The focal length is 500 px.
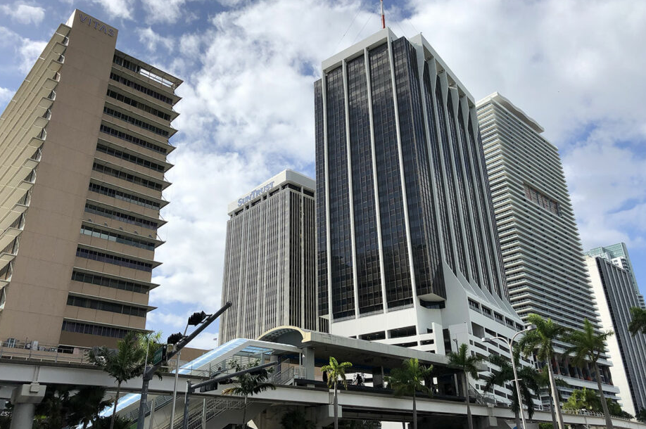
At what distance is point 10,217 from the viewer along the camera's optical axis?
70498mm

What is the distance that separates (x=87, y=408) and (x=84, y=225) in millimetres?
46256

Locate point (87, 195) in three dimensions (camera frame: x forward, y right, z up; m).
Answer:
(76.01, -36.00, 2.85)

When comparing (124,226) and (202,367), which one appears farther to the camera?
(124,226)

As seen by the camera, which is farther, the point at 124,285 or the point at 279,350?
the point at 124,285

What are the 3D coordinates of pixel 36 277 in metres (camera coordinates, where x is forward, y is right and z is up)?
(65.83, -37.98, -8.35)

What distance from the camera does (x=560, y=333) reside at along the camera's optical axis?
5346 centimetres

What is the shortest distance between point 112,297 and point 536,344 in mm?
57592

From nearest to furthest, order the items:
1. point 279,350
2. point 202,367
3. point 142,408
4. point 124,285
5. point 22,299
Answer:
point 142,408, point 202,367, point 279,350, point 22,299, point 124,285

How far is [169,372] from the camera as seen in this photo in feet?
122

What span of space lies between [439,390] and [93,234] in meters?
59.1

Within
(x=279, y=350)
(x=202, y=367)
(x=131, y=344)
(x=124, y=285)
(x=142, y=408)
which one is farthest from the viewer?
(x=124, y=285)

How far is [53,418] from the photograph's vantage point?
32.7 m

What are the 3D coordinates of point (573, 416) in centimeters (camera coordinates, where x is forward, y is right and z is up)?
(7710, 3883, -3132)

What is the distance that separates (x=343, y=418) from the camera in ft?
181

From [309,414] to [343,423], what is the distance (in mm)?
14681

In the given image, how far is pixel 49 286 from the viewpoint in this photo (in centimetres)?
6665

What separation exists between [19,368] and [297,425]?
24.0m

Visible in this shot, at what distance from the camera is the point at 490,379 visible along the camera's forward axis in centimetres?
5984

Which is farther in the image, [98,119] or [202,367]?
[98,119]

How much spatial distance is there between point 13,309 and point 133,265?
1862 centimetres

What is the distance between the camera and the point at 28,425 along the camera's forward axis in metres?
31.0

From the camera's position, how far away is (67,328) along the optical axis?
67.7 meters
